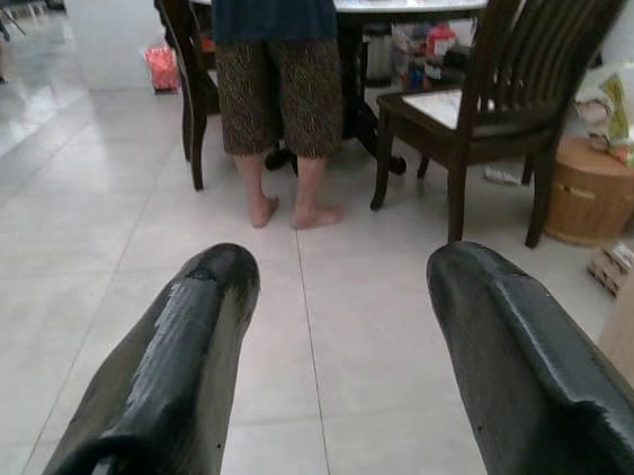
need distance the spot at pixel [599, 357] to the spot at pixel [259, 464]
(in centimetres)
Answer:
Approximately 91.2 cm.
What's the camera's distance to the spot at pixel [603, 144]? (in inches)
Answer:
Maybe 54.2 in.
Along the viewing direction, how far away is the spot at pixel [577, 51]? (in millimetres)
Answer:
Maybe 1088 mm.
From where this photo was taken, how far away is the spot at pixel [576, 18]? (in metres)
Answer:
Its depth is about 1.010 m.
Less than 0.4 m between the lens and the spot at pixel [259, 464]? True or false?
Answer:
False.
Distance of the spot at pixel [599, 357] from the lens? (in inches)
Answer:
Roughly 2.6 in from the viewpoint.
